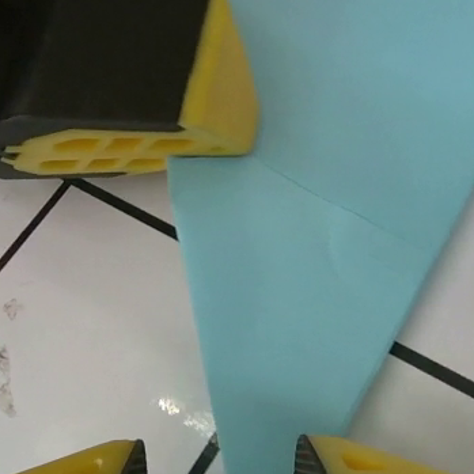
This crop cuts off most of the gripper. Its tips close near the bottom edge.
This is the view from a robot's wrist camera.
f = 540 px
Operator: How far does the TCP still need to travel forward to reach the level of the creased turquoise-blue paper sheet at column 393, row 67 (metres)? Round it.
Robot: about 0.12m
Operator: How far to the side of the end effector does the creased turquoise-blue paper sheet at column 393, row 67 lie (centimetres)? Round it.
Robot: right: 6cm
